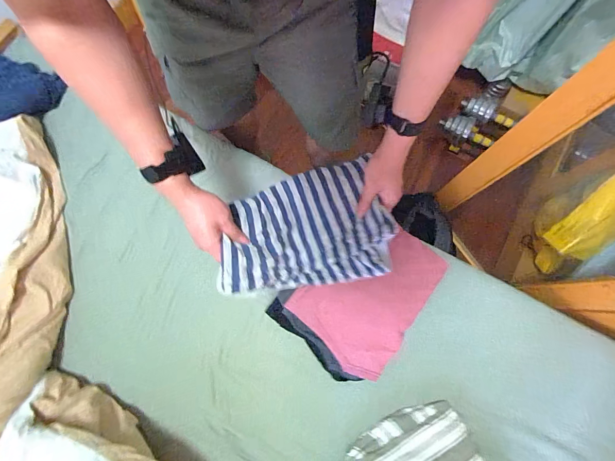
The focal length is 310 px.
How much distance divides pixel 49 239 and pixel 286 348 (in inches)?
25.67

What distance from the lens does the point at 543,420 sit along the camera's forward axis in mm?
707

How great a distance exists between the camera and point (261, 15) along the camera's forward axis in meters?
0.50

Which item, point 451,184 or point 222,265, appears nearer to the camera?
point 222,265

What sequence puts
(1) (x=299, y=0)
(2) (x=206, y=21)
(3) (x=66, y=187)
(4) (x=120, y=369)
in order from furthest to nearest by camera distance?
(3) (x=66, y=187), (4) (x=120, y=369), (2) (x=206, y=21), (1) (x=299, y=0)

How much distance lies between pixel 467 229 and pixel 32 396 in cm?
157.7

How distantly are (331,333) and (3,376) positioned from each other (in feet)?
2.33

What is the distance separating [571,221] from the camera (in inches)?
31.62

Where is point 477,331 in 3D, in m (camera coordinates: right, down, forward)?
(0.421, 0.250, 0.773)

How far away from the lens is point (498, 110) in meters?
1.41

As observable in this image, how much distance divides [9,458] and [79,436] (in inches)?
4.32

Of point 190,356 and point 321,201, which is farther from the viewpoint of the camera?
point 190,356

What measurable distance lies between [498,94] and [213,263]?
1438 mm

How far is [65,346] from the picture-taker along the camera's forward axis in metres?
0.76

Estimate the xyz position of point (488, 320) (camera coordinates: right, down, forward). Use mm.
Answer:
(449, 225, 777)

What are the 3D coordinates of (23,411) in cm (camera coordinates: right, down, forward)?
(-56.6, 36.3, 62.5)

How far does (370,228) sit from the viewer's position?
0.56 meters

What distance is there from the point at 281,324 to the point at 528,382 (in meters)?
0.59

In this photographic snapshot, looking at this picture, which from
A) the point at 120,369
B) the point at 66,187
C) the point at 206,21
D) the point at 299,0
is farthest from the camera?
the point at 66,187

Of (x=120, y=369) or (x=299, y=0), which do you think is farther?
(x=120, y=369)

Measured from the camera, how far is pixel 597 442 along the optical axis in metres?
0.69

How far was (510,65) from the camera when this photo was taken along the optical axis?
1.21 m

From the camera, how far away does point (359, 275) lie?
60.5cm
